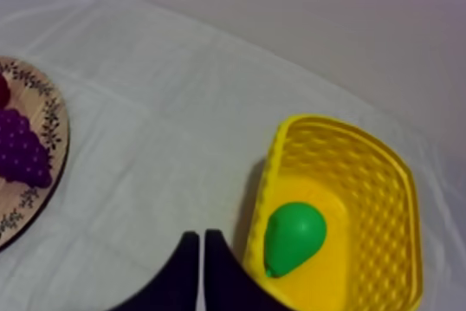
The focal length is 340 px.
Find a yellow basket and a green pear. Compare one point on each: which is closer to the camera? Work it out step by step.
Yellow basket: pixel (373, 199), depth ~ 37.4 cm
Green pear: pixel (294, 236), depth ~ 32.0 cm
Depths: 32.0 < 37.4
Closer to the camera: green pear
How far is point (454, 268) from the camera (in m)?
0.403
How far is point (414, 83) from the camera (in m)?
0.482
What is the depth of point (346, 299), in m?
0.339
